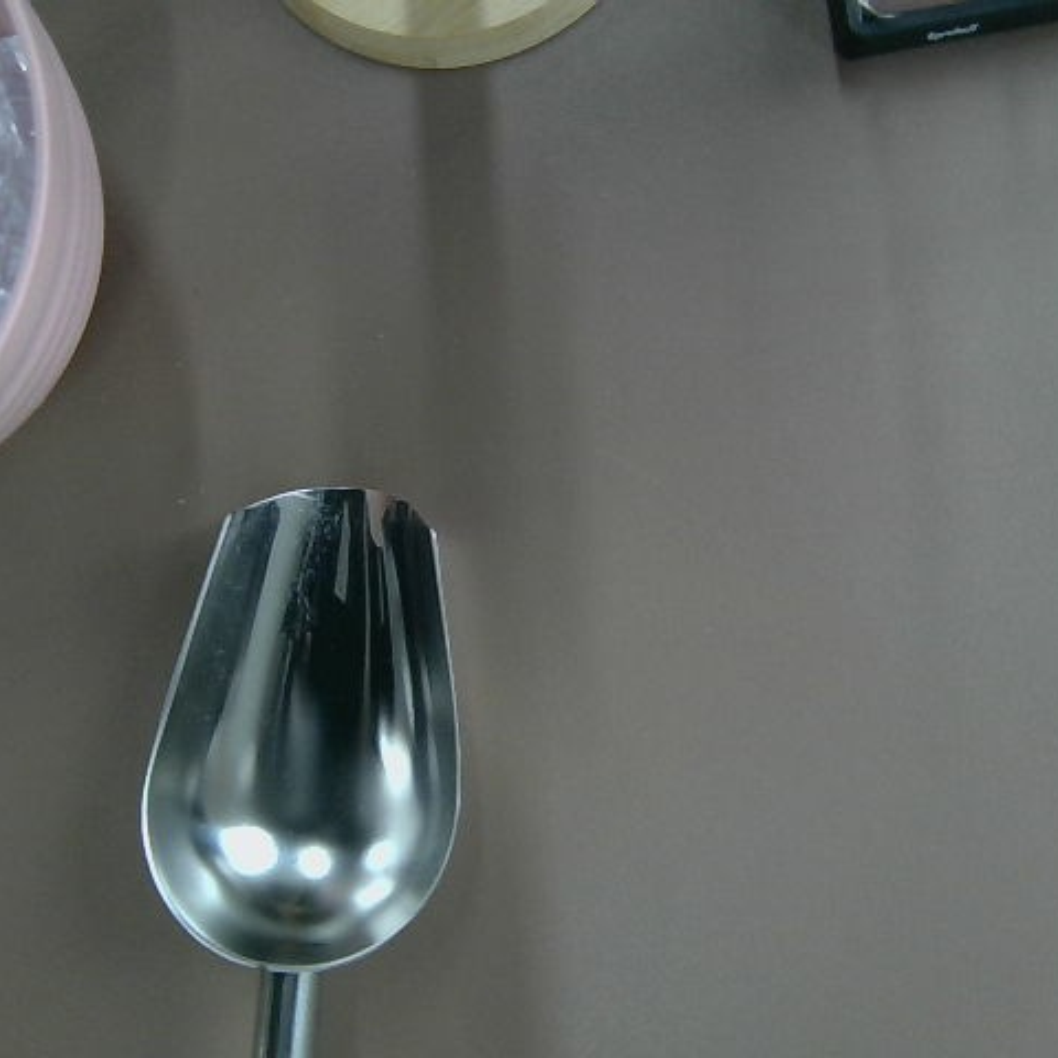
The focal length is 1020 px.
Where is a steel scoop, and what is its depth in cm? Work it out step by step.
Pixel: (305, 752)
Endpoints: (258, 968), (380, 494)
Size in pixels = sqrt((380 - 258)**2 + (968 - 494)**2) = 489 px
Real size ~ 15.1 cm
Distance from the camera = focal length * real size / size in pixels = 1020 * 15.1 / 489 = 31.5 cm
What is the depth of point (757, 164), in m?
0.342
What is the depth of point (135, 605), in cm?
35.5
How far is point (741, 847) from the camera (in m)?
0.339
